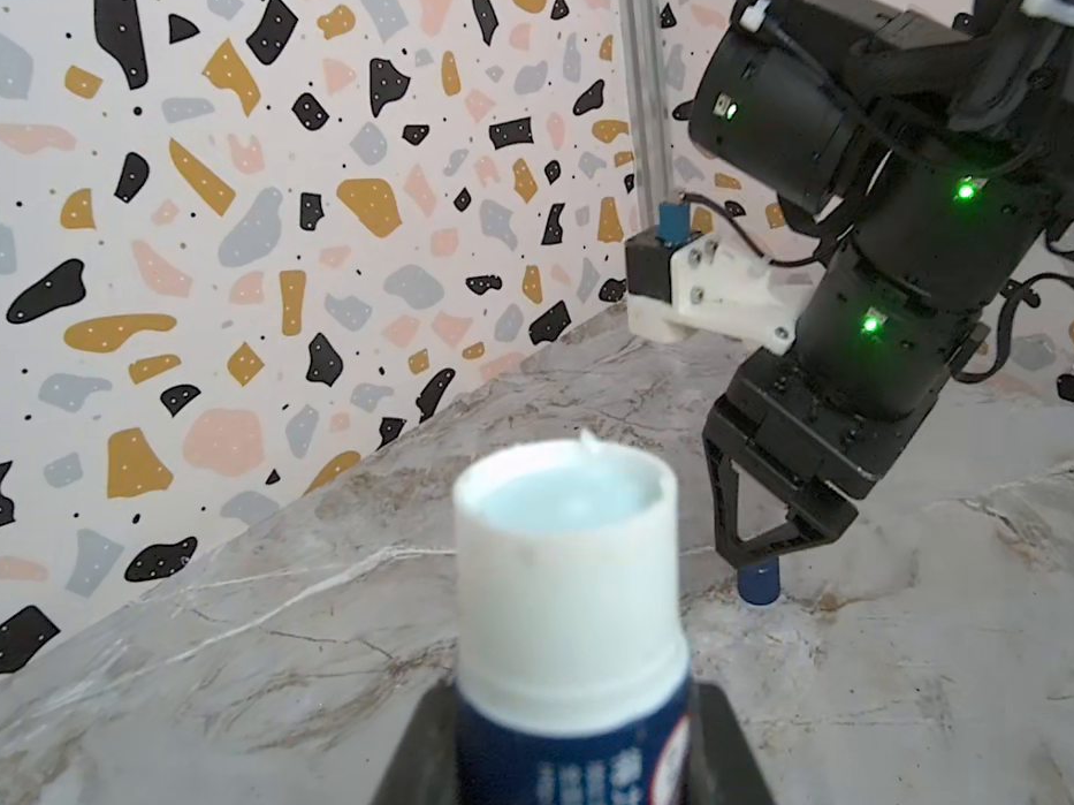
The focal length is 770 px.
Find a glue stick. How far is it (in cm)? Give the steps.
Position in the image: (572, 738)
Endpoints: (460, 694), (689, 691)
Size in the image = sqrt((689 - 460)**2 + (694 - 691)**2) = 229 px
Actual size ~ 2.2 cm
Distance = focal length * actual size / size in the image = 770 * 2.2 / 229 = 7.4 cm
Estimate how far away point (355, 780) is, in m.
0.398
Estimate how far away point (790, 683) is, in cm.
41.4
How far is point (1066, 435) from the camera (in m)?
0.558
